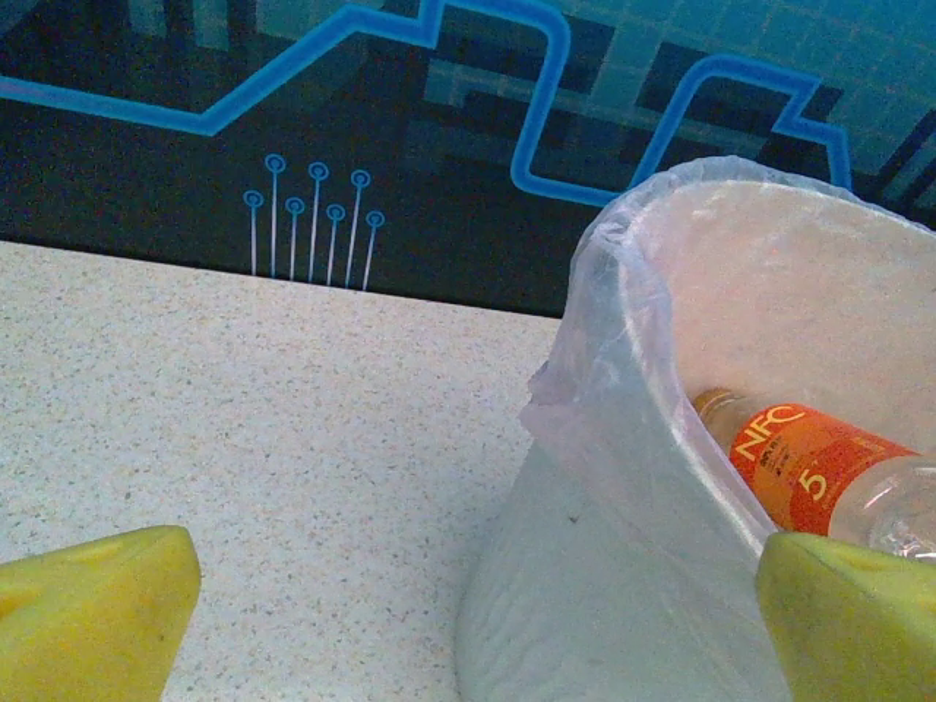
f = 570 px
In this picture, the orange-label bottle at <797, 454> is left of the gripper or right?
right
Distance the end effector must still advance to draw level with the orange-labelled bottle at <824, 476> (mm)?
118 mm
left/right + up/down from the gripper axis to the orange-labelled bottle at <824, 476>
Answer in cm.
right by 14.3 cm and down by 7.8 cm
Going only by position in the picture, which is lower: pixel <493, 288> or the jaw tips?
the jaw tips
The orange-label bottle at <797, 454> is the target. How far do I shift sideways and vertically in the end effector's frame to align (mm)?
right by 143 mm and down by 82 mm
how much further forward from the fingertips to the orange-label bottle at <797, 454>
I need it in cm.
13.8 cm
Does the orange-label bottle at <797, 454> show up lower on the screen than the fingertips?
no
